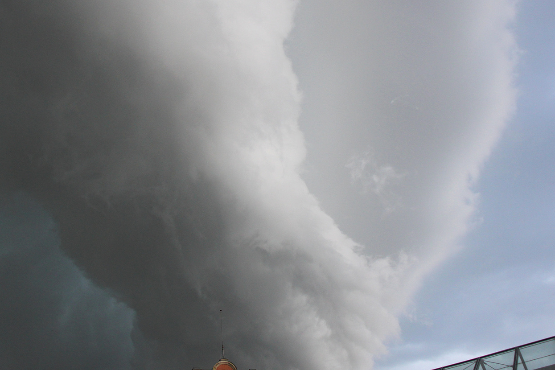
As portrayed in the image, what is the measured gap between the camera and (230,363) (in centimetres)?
4637

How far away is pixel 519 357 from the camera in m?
18.3

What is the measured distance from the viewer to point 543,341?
18911mm

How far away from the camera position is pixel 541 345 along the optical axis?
18.6m
